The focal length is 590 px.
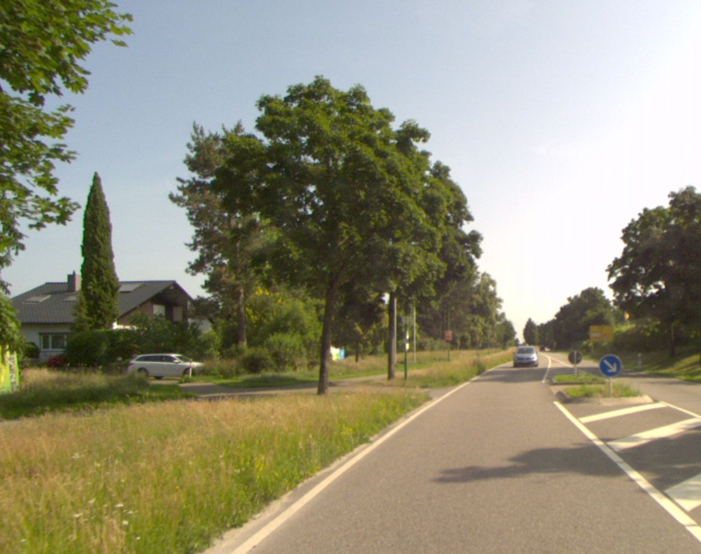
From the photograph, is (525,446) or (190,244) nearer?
(525,446)

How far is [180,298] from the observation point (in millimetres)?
59791

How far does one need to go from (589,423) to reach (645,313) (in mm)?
28167

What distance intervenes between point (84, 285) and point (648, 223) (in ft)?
126

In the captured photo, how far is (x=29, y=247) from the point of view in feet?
19.4

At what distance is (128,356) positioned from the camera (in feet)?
145

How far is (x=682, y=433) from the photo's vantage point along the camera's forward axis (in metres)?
9.31

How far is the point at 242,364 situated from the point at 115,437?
2494 centimetres

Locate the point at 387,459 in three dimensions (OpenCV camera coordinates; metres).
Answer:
(0.60, 2.76, 8.81)

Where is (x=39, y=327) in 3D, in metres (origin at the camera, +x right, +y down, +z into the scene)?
(-22.39, 4.17, 50.46)

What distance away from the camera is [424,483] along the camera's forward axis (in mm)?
7144

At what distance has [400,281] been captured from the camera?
16.7m

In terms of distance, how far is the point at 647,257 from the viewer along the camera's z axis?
30.0 metres

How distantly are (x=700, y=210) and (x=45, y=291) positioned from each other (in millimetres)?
52127

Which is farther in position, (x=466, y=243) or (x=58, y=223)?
(x=466, y=243)

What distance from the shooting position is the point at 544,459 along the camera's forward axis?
314 inches

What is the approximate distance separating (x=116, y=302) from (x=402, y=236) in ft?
107

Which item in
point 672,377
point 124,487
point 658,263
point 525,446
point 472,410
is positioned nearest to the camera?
point 124,487

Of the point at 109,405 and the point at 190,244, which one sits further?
the point at 190,244

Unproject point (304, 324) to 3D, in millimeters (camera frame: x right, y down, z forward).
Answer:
(-2329, 2916, 36875)

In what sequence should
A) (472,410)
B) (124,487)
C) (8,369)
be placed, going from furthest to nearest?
(8,369) → (472,410) → (124,487)

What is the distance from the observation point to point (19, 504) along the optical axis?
5600 millimetres

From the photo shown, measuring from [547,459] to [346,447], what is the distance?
3.18 metres
